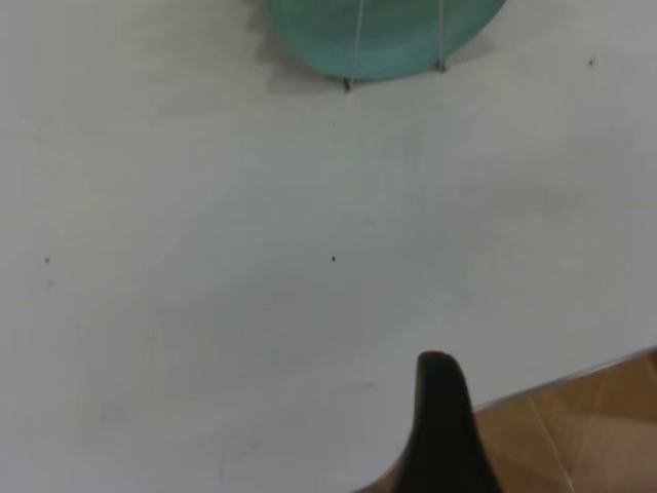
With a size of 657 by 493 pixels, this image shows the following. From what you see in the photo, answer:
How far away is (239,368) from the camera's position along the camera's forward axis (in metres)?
0.425

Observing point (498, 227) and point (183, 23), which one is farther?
point (183, 23)

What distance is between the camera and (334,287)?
45.1cm

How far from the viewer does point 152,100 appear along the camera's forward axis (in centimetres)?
53.7

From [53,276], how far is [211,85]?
206 millimetres

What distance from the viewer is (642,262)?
0.456 metres

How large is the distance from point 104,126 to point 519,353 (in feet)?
1.224

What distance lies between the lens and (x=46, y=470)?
0.399 m

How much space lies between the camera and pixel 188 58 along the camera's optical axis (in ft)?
1.828

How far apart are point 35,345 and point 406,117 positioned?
32.9 centimetres

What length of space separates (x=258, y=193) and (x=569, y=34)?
311mm

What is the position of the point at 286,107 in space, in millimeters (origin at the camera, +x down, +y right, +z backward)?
(-124, -41, -530)

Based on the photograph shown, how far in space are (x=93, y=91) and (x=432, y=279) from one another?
330 millimetres

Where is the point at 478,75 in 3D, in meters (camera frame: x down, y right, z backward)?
(-0.153, 0.122, -0.540)

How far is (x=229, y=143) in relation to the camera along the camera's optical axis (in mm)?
514

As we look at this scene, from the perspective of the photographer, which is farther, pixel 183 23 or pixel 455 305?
pixel 183 23

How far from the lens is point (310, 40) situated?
1.671 feet

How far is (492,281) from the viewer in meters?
0.451

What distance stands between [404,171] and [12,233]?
303 millimetres

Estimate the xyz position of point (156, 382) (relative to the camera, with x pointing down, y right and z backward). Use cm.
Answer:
(8.6, -12.0, -42.2)

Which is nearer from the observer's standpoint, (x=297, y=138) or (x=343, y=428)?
(x=343, y=428)
